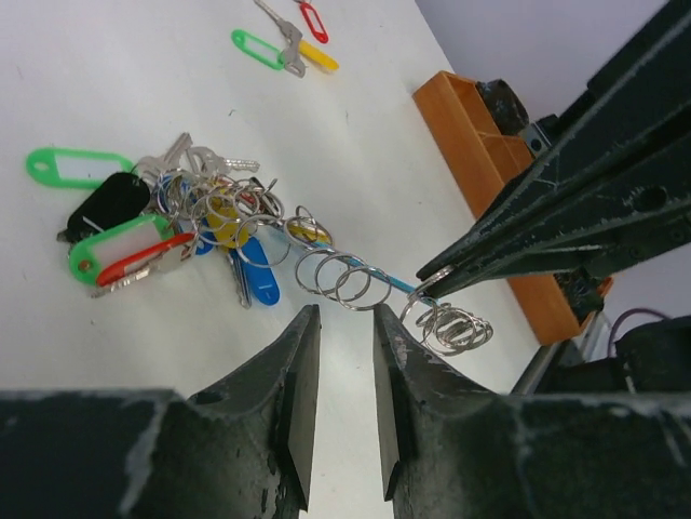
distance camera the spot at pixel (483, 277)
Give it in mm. The camera is 170mm from the spot at pixel (483, 277).
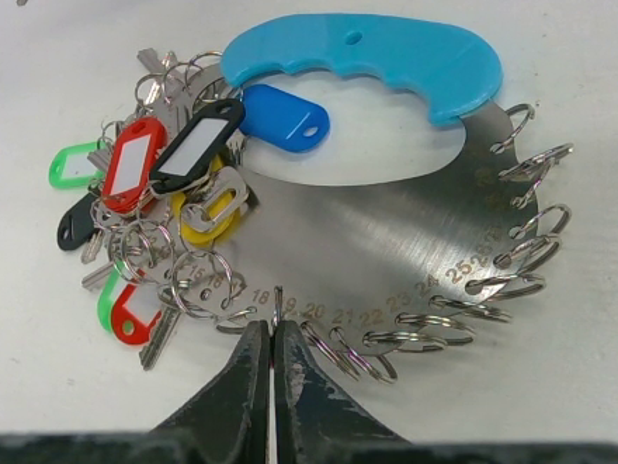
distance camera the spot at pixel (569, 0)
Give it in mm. The camera is 173mm from the spot at pixel (569, 0).
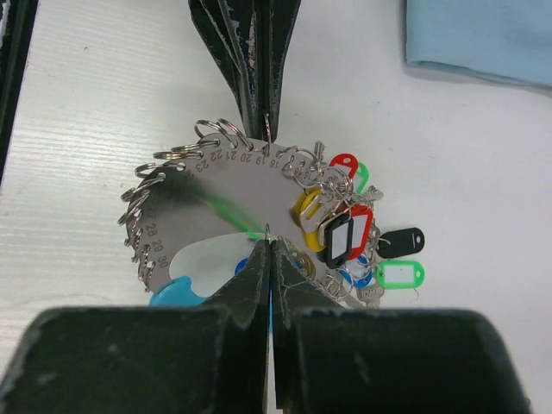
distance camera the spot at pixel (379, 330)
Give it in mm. The camera is 33mm from the spot at pixel (379, 330).
